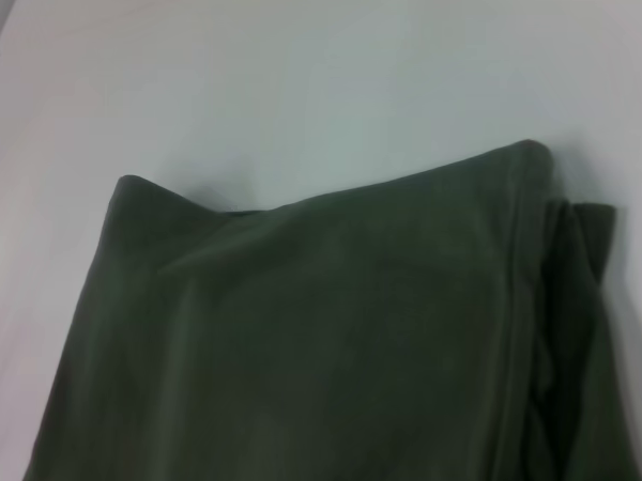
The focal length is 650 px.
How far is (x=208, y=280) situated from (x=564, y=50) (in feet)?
0.566

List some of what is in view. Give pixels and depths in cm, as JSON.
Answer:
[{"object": "white table", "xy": [306, 77], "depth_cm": 35.5}, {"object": "navy green shirt", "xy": [306, 345], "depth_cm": 23.6}]

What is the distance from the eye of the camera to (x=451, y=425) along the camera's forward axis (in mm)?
197

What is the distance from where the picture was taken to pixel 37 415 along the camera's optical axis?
1.257ft

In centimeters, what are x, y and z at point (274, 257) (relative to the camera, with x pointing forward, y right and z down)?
(26.9, -1.9, 0.7)

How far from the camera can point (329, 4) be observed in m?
0.370

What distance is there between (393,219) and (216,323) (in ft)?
0.268

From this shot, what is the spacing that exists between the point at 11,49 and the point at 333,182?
0.505m

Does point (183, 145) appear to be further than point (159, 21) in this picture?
No

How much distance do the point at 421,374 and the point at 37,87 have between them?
1.658ft

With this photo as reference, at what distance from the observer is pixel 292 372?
232mm

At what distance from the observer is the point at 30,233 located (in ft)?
1.589

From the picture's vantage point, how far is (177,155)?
401 millimetres

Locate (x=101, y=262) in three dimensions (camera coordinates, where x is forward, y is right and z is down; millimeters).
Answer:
(320, -107, 11)

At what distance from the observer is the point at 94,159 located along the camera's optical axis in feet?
1.531

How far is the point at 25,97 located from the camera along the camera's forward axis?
0.594 meters

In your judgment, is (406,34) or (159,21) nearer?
(406,34)

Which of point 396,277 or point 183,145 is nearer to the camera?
point 396,277
